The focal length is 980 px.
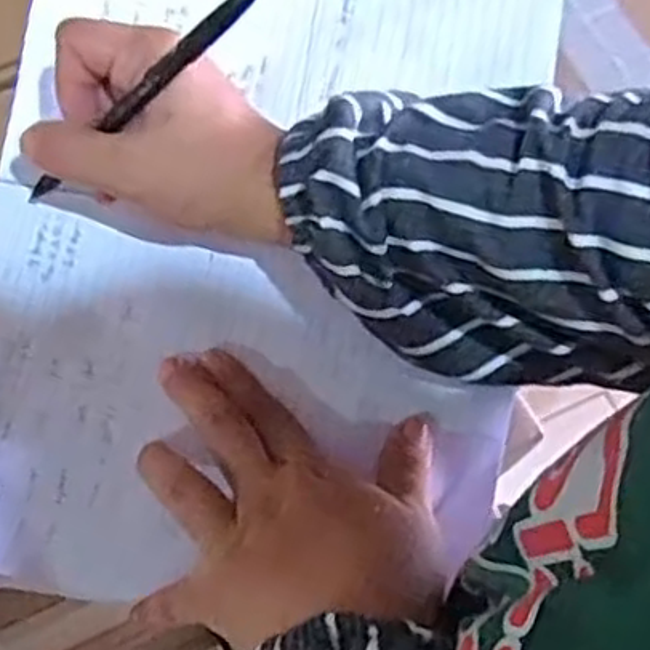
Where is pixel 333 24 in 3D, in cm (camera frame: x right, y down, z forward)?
(0.3, -14.3, 48.4)

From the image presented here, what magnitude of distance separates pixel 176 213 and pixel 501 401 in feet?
0.529

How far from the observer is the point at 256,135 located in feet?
1.380

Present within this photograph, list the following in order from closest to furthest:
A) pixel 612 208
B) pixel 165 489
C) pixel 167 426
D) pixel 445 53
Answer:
pixel 612 208 → pixel 165 489 → pixel 167 426 → pixel 445 53

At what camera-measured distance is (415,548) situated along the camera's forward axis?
1.217ft

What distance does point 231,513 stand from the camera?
379mm

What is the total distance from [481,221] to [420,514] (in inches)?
4.50

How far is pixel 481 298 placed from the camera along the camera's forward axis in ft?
1.283

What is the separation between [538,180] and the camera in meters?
0.358

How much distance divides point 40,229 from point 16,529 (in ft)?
0.449

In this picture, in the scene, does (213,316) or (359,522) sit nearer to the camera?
(359,522)

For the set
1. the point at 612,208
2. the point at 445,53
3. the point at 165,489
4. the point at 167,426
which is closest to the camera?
the point at 612,208

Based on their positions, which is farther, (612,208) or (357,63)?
(357,63)

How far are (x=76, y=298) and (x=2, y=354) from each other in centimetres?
4.1

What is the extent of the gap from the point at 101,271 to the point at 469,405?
0.174m

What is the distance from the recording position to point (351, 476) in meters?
0.393

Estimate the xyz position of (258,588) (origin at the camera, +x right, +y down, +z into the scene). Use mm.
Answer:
(-24, 96, 351)

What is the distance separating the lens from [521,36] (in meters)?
0.473

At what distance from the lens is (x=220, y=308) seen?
44.6 centimetres

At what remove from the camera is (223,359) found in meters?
0.425

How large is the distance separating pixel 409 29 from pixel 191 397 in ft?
0.678

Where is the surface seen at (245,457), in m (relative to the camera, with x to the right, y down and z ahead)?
(-0.032, 0.053, 0.393)

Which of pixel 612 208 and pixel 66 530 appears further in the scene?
pixel 66 530
